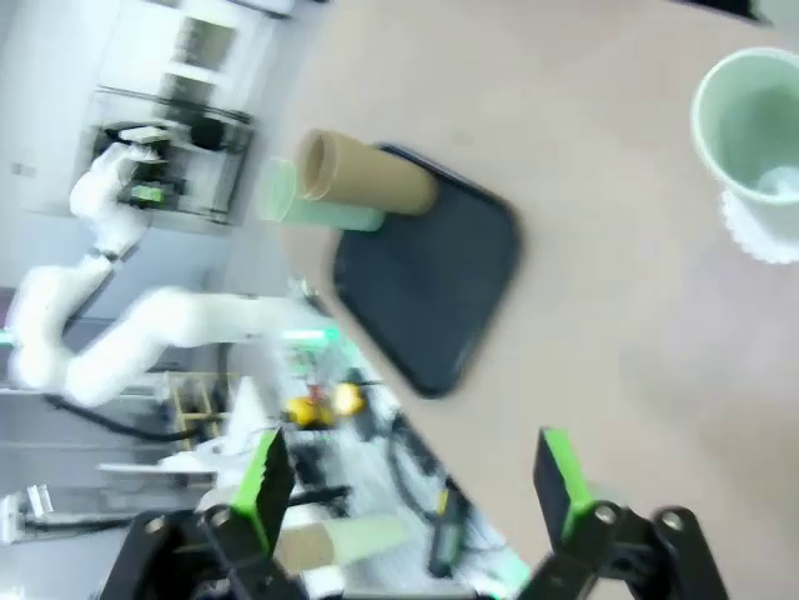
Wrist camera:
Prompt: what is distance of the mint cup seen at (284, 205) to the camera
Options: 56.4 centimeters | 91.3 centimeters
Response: 56.4 centimeters

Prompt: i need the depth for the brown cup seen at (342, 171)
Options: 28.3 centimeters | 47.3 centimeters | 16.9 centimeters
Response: 47.3 centimeters

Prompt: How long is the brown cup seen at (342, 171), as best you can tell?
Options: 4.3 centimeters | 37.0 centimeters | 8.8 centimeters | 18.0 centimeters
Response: 18.0 centimeters

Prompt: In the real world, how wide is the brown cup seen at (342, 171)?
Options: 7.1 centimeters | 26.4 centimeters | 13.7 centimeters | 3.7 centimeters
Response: 7.1 centimeters

